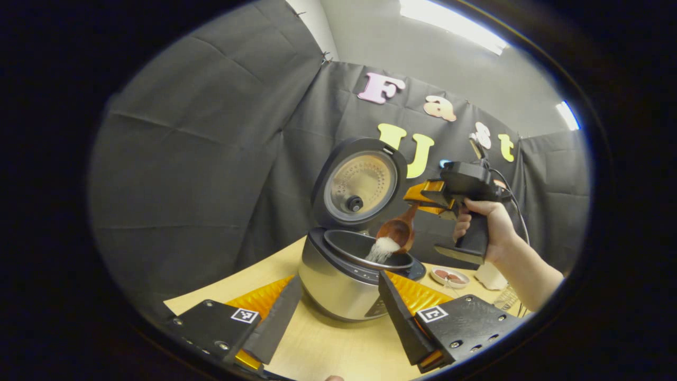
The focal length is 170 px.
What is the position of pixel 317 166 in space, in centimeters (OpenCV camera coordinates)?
(-10.6, -15.6, 87.0)

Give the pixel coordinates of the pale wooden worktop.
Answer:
(328,346)

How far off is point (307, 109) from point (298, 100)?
0.090m

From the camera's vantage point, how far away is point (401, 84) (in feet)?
3.055

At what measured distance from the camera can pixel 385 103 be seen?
3.045 ft

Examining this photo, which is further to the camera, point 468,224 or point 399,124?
point 399,124

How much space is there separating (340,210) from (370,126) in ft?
2.352

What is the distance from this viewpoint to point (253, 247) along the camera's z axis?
2.612 feet

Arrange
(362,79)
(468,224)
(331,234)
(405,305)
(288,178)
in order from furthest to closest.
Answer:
(362,79), (288,178), (331,234), (468,224), (405,305)

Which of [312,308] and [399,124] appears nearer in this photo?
[312,308]

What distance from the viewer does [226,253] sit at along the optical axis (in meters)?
0.592

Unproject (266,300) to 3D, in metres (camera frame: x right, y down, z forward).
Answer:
(-0.051, 0.088, 0.090)

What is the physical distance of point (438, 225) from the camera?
2.842 feet

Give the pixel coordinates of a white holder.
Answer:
[489, 275]

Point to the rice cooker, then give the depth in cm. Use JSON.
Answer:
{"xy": [346, 275], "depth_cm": 22.7}

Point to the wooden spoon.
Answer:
(398,230)

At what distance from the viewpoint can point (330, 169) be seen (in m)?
0.351

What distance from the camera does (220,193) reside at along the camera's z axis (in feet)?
1.841

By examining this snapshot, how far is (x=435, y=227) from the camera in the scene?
0.869m

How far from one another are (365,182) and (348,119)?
0.668 meters

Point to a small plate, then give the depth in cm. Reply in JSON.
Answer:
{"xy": [449, 276], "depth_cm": 56.3}

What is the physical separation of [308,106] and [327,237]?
35.82 inches
